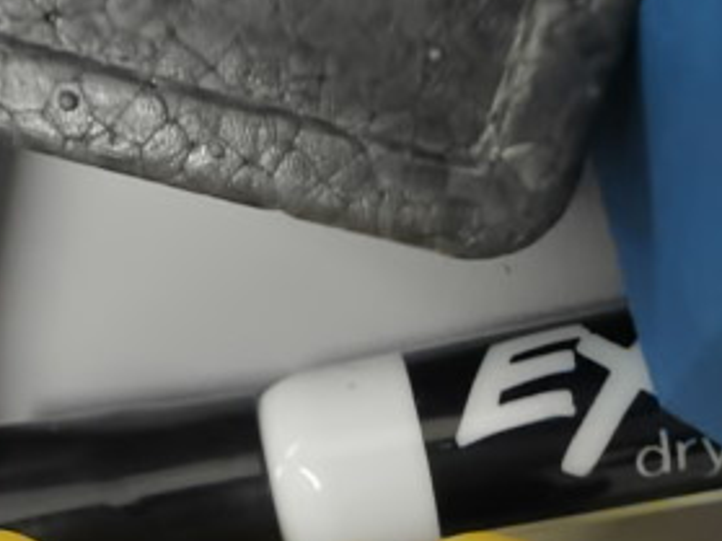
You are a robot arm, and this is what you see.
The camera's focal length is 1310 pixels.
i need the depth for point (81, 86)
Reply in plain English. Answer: The distance from the camera to point (81, 86) is 8.6 centimetres.
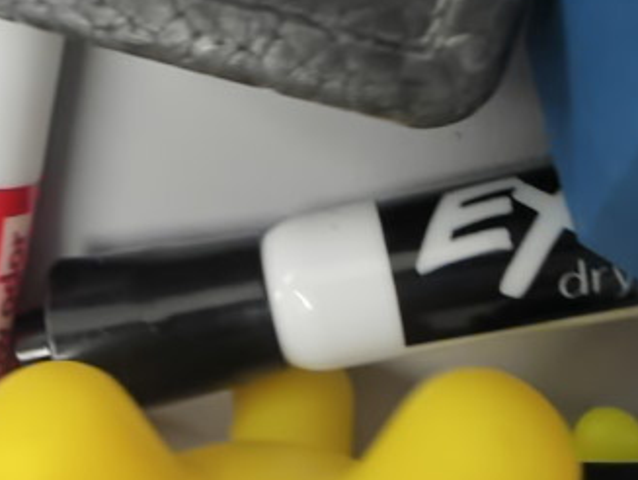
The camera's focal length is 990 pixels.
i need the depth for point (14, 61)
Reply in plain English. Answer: The distance from the camera to point (14, 61) is 9.3 centimetres.
